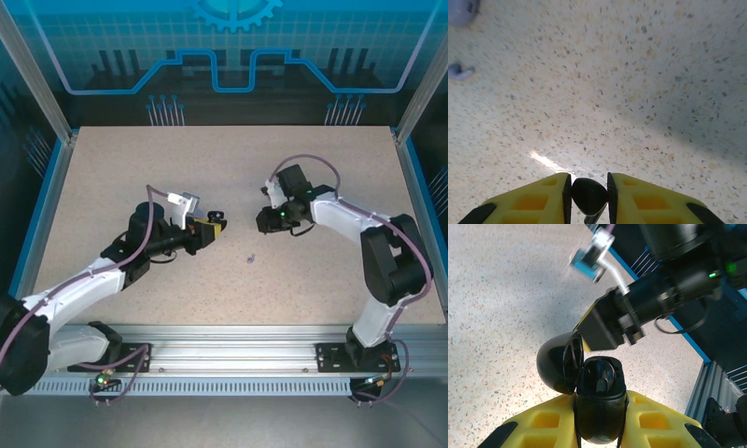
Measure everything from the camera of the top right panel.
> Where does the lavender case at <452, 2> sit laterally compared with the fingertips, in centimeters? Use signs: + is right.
-12.2
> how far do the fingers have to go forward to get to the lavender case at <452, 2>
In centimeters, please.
13.2
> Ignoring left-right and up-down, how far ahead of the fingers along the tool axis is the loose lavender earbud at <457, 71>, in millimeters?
127
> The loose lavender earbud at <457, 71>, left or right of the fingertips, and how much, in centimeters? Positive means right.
-13.2
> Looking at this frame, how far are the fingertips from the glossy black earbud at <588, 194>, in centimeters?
0.8
